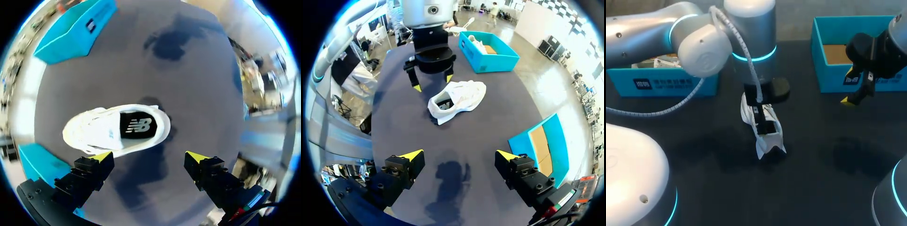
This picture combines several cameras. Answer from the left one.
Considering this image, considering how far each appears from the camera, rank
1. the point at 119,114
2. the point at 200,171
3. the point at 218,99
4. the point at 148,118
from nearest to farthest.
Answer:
the point at 200,171 < the point at 119,114 < the point at 148,118 < the point at 218,99

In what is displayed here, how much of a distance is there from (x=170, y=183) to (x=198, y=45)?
502mm

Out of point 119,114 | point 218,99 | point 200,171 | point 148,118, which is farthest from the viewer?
point 218,99

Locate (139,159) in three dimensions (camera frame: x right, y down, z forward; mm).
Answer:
(-27, 121, 255)

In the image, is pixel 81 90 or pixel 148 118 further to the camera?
pixel 81 90

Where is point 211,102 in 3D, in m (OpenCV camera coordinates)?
(0.199, -0.041, 0.272)

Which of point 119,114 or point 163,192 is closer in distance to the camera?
point 119,114

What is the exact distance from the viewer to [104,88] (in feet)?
0.86

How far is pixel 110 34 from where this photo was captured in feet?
0.89

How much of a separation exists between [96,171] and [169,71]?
0.954 ft

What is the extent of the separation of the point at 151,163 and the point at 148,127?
117 mm

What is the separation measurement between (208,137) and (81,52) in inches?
20.27

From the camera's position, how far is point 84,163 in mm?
62

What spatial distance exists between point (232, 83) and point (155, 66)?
31.6cm

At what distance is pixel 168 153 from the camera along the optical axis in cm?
25.9

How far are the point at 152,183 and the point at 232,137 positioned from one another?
32.9cm

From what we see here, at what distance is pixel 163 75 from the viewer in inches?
10.62

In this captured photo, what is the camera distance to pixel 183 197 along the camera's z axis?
0.25 meters

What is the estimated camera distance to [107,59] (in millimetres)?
266

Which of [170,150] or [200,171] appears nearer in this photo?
[200,171]

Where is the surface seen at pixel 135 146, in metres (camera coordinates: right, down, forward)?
(-0.025, 0.056, 0.172)

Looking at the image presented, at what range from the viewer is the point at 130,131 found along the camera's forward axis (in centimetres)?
21.5

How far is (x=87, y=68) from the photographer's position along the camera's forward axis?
26.2 centimetres
